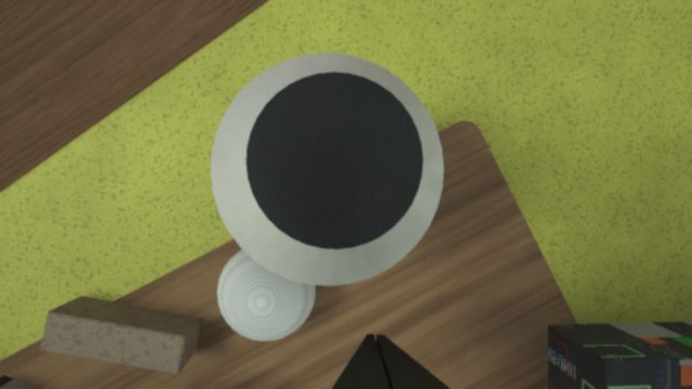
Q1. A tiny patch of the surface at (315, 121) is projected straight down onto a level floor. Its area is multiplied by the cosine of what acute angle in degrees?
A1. 0

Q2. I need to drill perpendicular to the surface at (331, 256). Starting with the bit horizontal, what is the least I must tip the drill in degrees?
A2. 31

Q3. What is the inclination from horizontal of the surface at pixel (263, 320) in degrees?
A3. 21

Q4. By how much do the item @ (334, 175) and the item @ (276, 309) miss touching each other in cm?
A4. 0.4

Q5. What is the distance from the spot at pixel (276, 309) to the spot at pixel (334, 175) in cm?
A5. 12.1

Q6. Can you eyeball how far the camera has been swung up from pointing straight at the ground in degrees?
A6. 4

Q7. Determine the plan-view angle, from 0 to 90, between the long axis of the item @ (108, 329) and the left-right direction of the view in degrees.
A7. 12

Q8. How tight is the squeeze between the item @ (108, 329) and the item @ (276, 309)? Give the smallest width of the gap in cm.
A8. 1.7

